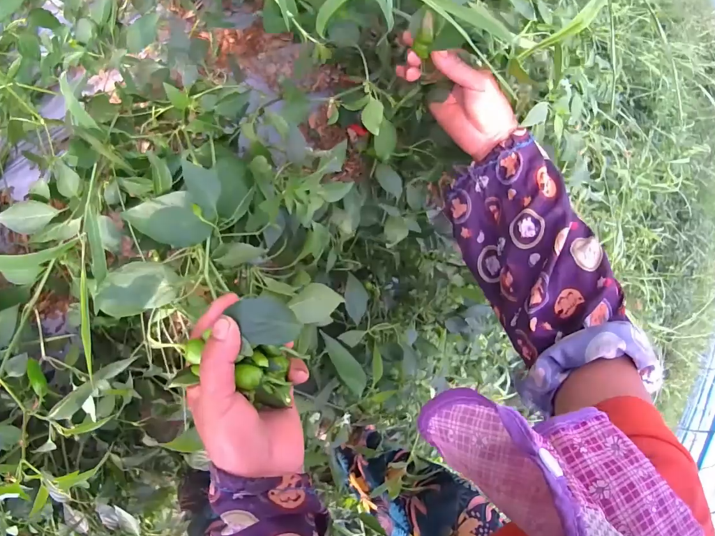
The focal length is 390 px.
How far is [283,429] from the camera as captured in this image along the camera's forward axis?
265mm

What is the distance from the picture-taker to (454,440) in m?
0.147

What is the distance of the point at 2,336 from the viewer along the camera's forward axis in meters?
0.219

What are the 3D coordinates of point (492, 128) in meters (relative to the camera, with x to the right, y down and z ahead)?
(0.136, -0.134, 0.354)

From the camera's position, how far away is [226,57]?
1.839 feet

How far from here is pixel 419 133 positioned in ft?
1.459

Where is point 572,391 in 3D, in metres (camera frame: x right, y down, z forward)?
(0.180, 0.099, 0.276)

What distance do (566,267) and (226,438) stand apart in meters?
0.304

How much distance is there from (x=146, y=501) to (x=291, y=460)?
43.8cm

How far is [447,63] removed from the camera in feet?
1.053

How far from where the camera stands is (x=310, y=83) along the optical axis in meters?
0.654

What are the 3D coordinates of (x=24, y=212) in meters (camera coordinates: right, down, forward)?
(-0.266, -0.045, 0.230)

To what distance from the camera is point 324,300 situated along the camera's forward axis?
34.6cm

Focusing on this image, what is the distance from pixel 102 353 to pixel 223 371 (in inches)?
14.32

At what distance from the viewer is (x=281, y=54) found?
597 millimetres

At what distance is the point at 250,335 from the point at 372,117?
21.7cm
